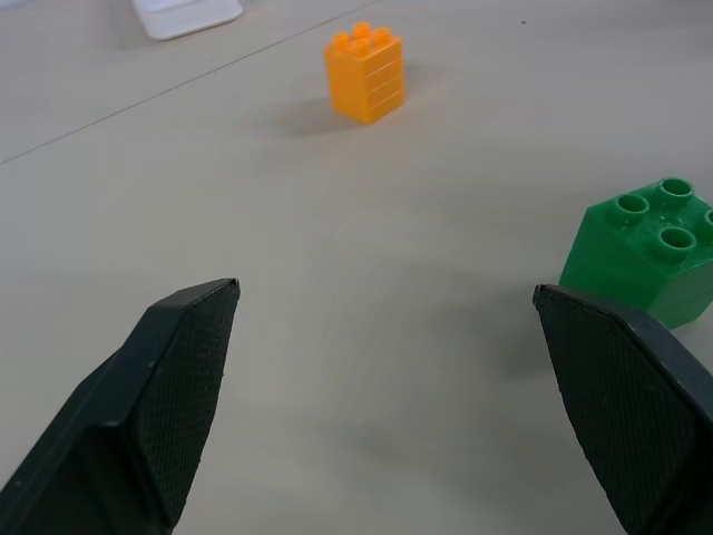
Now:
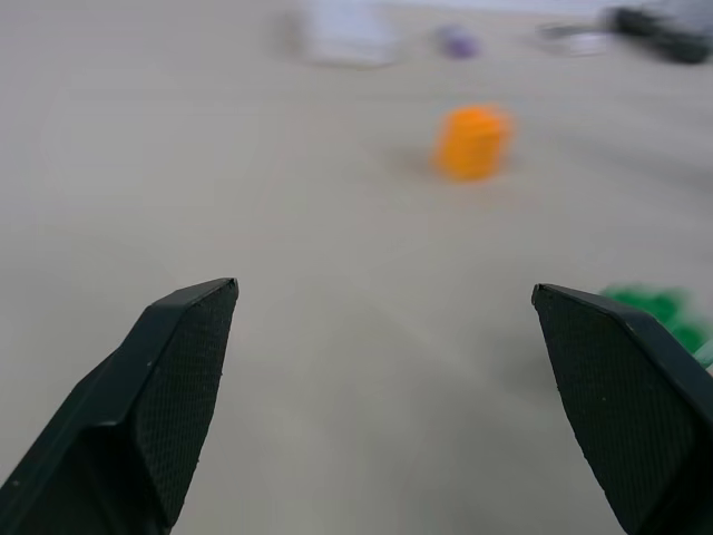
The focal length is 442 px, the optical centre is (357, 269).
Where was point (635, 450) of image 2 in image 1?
on the gripper
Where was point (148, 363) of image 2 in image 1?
on the gripper
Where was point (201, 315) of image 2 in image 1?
on the gripper
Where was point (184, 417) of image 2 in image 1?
on the gripper
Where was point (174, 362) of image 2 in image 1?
on the gripper
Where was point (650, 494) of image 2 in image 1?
on the gripper
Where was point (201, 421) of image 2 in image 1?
on the gripper
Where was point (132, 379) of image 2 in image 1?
on the gripper
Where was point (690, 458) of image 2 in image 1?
on the gripper
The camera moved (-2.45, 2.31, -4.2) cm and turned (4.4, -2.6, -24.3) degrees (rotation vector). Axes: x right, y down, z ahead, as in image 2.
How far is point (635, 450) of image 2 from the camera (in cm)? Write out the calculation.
In image 1: it moves with the camera, so can't triangulate
Estimated depth: about 6.7 cm
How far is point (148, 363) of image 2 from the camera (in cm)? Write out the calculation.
In image 1: it moves with the camera, so can't triangulate
Estimated depth: about 6.2 cm
